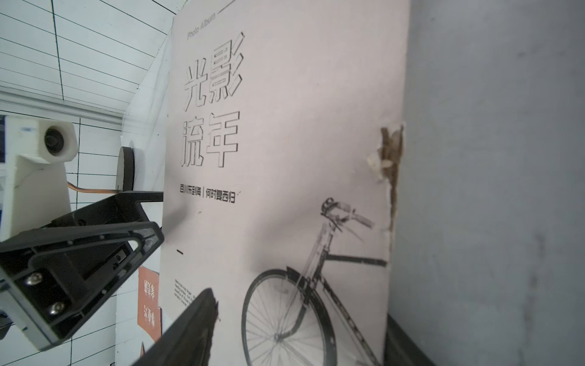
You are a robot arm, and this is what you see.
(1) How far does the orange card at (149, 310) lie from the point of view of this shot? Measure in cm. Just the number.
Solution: 36.9
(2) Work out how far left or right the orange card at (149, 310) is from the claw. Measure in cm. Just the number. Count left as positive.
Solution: +24.6
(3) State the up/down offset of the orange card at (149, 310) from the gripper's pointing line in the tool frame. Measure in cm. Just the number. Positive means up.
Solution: -26.9
